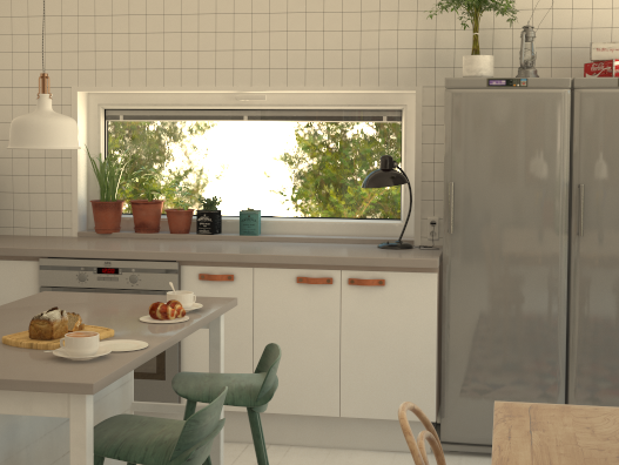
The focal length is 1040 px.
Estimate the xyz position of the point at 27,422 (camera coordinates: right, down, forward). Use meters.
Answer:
(-0.84, 0.57, 3.16)

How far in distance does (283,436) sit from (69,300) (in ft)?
5.02

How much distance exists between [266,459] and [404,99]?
2.32m

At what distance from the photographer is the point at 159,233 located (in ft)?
18.5

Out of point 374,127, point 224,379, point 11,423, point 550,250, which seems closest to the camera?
point 11,423

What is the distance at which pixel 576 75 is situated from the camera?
16.8 ft

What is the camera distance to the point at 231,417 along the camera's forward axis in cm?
510

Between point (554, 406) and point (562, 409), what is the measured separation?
0.03m

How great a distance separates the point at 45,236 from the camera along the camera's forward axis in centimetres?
570

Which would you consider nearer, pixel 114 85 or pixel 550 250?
pixel 550 250

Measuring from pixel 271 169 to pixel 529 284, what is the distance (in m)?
1.61

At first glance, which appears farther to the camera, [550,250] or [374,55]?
[374,55]

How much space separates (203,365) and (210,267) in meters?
0.48

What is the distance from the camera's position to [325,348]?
16.2ft

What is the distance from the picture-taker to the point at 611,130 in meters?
4.63

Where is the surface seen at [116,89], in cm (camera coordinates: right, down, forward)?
(-103, -77, 558)

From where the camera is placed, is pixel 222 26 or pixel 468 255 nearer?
pixel 468 255

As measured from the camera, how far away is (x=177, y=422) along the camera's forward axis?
307 cm

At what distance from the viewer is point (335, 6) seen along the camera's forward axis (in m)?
5.33

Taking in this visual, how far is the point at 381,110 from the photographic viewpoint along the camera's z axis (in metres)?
5.51

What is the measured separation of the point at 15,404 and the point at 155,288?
7.54 feet

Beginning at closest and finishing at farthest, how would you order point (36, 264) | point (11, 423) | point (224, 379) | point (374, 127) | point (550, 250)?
1. point (11, 423)
2. point (224, 379)
3. point (550, 250)
4. point (36, 264)
5. point (374, 127)

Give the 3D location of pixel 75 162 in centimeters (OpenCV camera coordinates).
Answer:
(-127, -38, 566)
